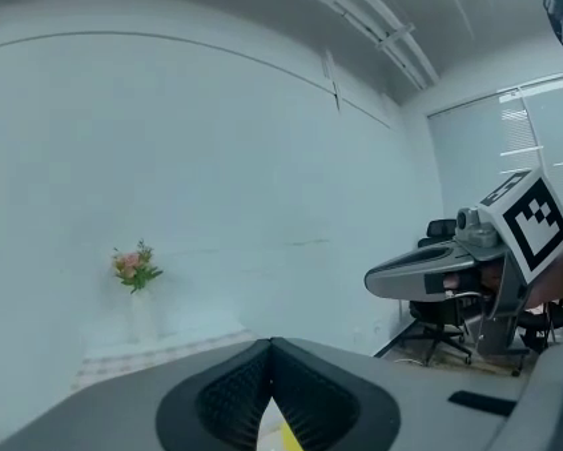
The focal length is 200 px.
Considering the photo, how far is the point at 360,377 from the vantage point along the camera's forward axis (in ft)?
0.202

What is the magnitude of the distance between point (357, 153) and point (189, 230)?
135.3 cm

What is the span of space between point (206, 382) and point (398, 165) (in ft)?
7.899

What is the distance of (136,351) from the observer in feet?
1.691

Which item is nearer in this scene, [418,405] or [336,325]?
[418,405]

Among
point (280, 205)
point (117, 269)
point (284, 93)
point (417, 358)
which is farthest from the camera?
point (417, 358)

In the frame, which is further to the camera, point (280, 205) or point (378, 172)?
point (378, 172)

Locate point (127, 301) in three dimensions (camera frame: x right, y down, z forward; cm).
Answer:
(-53.0, 25.5, 54.7)

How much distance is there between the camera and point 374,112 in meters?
1.763

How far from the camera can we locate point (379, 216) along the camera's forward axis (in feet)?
5.215

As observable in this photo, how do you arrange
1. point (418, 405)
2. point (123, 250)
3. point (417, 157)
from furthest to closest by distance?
point (417, 157), point (123, 250), point (418, 405)

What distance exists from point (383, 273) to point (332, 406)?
158mm

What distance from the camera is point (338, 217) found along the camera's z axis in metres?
1.268

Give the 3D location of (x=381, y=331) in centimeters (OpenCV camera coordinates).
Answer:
(83.8, 86.2, 144.1)

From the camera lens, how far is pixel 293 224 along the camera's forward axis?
1.040 metres

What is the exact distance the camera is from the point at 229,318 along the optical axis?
2.512ft

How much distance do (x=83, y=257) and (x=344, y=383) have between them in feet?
2.628

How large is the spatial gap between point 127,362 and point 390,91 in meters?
3.152

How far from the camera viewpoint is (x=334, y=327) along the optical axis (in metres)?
1.125

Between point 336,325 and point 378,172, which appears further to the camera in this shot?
point 378,172

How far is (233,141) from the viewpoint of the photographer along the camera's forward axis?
0.883m

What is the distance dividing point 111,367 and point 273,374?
729 mm

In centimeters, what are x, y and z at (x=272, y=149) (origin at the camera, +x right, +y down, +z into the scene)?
(-4.5, -39.4, 101.2)
